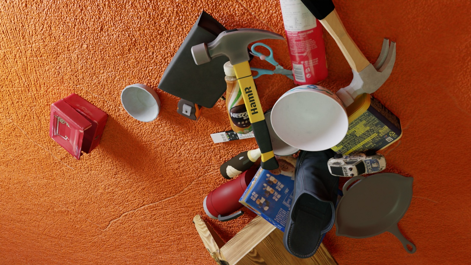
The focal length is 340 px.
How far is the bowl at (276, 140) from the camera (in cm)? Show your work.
Edges: (264, 113), (293, 154)
Actual size across the line of sight ≈ 11.2 cm
Size in pixels = √((293 − 264)² + (154 − 113)²) = 50 px
Depth = focal length × actual size / size in pixels = 340 × 11.2 / 50 = 76.2 cm
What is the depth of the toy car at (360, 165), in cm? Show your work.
Edges: (328, 167), (386, 162)
Actual size across the line of sight ≈ 11.9 cm
Size in pixels = √((386 − 328)² + (167 − 162)²) = 58 px
Depth = focal length × actual size / size in pixels = 340 × 11.9 / 58 = 69.8 cm
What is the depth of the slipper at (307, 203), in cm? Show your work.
Edges: (322, 150), (303, 258)
Actual size across the line of sight ≈ 23.9 cm
Size in pixels = √((322 − 303)² + (258 − 150)²) = 110 px
Depth = focal length × actual size / size in pixels = 340 × 23.9 / 110 = 73.9 cm
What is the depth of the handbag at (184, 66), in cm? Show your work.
Edges: (221, 24), (176, 96)
Actual size across the line of sight ≈ 18.6 cm
Size in pixels = √((221 − 176)² + (96 − 24)²) = 85 px
Depth = focal length × actual size / size in pixels = 340 × 18.6 / 85 = 74.4 cm
